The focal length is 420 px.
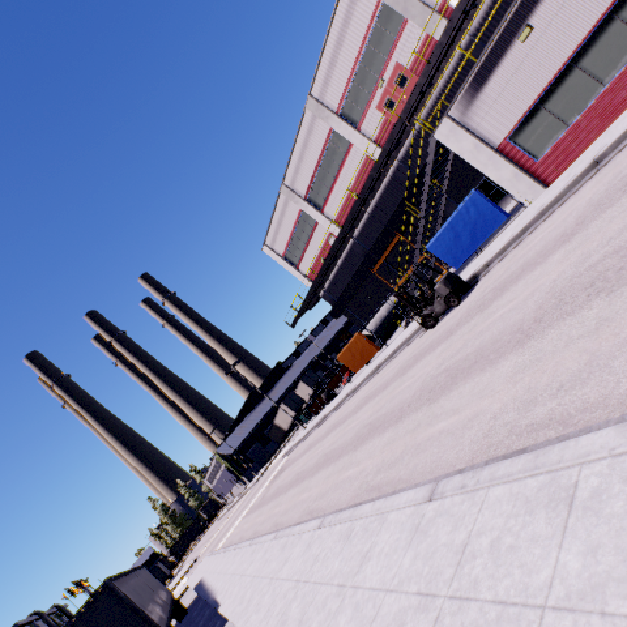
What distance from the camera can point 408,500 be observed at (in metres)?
6.21

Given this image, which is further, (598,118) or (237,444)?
(237,444)

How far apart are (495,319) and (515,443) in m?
5.60

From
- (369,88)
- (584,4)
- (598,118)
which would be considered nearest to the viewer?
(584,4)

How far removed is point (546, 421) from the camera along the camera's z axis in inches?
200

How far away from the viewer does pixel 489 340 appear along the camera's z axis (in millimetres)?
9591

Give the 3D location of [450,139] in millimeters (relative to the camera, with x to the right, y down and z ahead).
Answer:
(5657, -7162, 17471)

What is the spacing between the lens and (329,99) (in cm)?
2874

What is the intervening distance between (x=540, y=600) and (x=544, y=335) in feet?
16.4

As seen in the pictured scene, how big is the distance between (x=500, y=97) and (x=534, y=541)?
1661cm

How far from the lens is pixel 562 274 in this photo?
8414 mm

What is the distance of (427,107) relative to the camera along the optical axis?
83.2 feet

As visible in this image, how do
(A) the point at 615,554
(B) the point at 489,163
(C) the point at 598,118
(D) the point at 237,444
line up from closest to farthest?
(A) the point at 615,554 < (C) the point at 598,118 < (B) the point at 489,163 < (D) the point at 237,444

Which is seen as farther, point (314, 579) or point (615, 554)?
point (314, 579)

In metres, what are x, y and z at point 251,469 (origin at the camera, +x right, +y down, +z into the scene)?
(-9.78, 24.94, 65.76)

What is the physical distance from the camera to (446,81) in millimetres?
23925

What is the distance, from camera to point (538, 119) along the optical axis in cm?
1557

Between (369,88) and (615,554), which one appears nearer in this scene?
(615,554)

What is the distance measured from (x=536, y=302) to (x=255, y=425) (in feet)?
215

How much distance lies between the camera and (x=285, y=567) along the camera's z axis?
985 cm

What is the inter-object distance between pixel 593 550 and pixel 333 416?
26877 mm

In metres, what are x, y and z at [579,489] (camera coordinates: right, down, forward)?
(2.19, 1.45, 3.38)

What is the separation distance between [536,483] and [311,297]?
3686 cm
